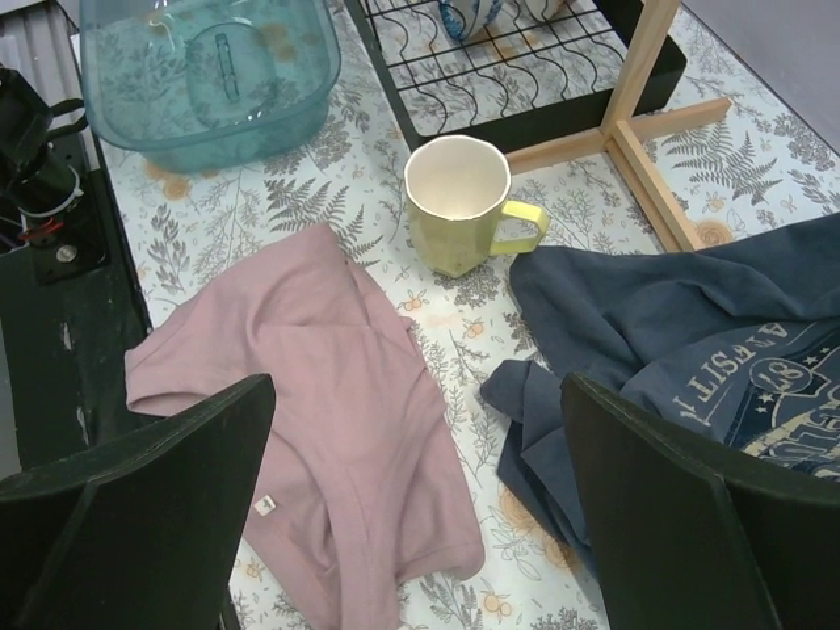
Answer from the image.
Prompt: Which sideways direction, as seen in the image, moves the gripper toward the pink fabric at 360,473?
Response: left

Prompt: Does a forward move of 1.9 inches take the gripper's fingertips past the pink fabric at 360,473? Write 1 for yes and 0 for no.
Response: 0

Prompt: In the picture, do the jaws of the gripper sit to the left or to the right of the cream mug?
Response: left

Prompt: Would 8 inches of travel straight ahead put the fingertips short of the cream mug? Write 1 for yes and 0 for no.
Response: 1

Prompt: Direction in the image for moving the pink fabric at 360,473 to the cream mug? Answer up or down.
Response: up

